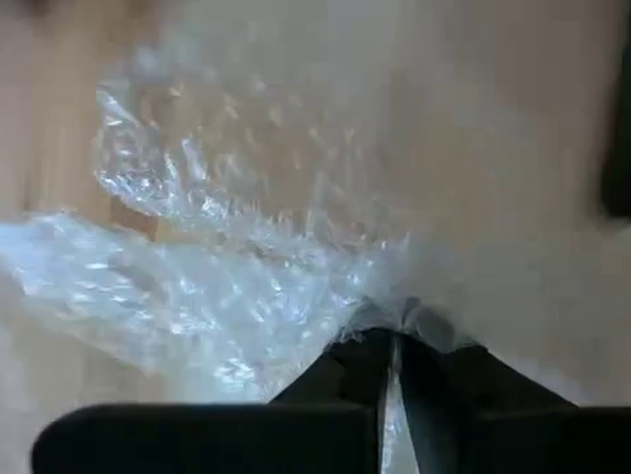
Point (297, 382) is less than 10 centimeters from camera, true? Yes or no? yes
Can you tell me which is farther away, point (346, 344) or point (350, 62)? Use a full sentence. Ranking point (346, 344) and point (350, 62) by depth, the farther comes out as point (350, 62).
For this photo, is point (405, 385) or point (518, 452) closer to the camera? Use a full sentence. Between point (405, 385) and point (518, 452), the one more in the foreground is point (518, 452).
